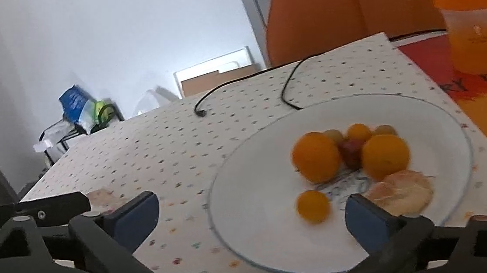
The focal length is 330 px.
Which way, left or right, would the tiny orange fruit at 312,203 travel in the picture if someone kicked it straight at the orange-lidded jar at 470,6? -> right
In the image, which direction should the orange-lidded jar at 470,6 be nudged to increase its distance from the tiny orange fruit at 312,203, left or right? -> right
